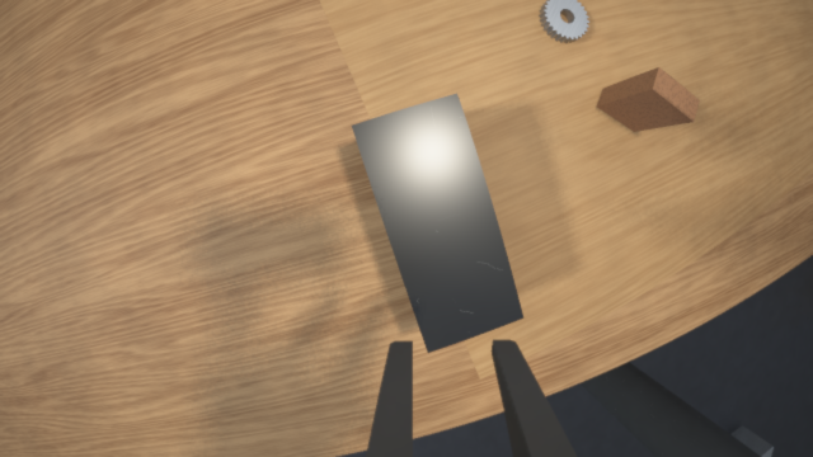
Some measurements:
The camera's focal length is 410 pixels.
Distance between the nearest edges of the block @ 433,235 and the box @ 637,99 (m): 0.103
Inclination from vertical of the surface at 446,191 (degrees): 90
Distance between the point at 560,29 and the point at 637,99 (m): 0.065
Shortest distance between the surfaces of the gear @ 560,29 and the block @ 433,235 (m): 0.092
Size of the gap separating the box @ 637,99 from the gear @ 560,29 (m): 0.035
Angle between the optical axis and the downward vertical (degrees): 8
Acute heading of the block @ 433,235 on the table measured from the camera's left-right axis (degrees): 72
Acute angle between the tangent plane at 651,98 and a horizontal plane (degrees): 90
